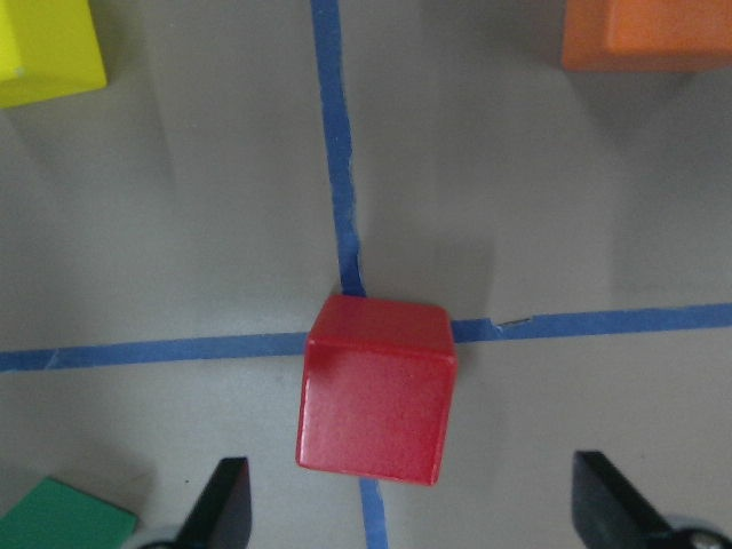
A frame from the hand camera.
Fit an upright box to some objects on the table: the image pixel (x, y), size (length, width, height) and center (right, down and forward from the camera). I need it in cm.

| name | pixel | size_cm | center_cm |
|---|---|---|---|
| red block | [379, 376] | [5.1, 4.9, 4.8] | [0.5, 3.9, 20.0] |

